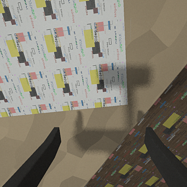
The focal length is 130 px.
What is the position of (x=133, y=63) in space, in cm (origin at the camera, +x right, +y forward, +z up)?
(5.4, 17.5, 4.0)

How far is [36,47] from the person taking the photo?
17.4 cm

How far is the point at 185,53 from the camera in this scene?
0.166 meters

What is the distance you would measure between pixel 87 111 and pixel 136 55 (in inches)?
4.33

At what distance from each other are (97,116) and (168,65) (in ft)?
0.417

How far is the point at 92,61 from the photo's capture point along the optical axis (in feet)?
0.580

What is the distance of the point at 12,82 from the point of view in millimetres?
195

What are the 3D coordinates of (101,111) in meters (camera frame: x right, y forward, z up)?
(0.013, 0.207, -0.029)

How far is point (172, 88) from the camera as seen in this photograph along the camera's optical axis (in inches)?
36.03

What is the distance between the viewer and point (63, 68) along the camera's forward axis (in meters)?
0.183

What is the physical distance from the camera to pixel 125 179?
1312 mm

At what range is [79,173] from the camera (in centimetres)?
26.5

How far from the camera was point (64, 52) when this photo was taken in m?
0.174

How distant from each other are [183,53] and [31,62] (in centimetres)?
20.4

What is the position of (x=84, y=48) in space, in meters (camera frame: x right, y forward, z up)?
(-0.012, 0.171, 0.059)

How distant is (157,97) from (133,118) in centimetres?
5.0
